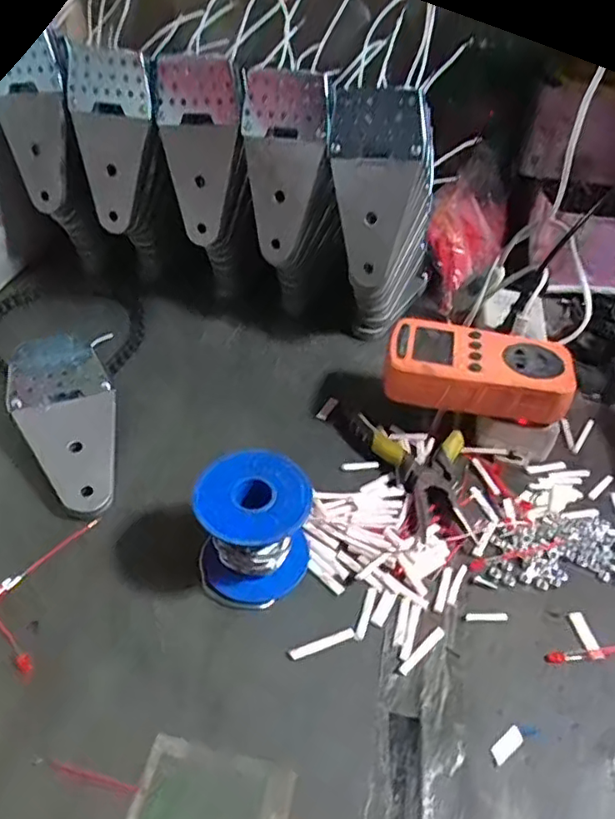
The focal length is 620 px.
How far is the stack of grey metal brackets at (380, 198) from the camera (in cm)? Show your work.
Endpoints: (380, 88), (380, 337)
Actual size ≈ 20.5 cm
Size in pixels = 337 - 88 = 249 px
Depth = focal length × actual size / size in pixels = 620 × 20.5 / 249 = 51.0 cm
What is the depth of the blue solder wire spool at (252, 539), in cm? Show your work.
Endpoints: (255, 449), (255, 608)
Actual size ≈ 9.1 cm
Size in pixels = 608 - 449 = 159 px
Depth = focal length × actual size / size in pixels = 620 × 9.1 / 159 = 35.5 cm
